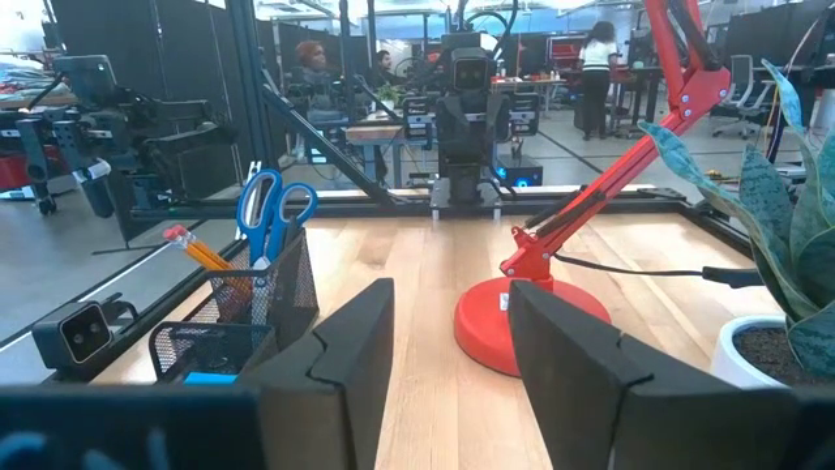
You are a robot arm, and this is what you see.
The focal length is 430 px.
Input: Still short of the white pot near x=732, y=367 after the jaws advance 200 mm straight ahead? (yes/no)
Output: no
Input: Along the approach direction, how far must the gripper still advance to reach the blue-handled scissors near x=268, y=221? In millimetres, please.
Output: 295 mm
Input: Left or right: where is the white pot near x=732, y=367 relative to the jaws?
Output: right
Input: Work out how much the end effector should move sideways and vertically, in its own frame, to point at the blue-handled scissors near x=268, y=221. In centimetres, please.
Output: left 15.5 cm, then down 7.5 cm
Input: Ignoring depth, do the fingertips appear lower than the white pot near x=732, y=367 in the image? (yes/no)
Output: no
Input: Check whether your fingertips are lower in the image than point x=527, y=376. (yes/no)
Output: no
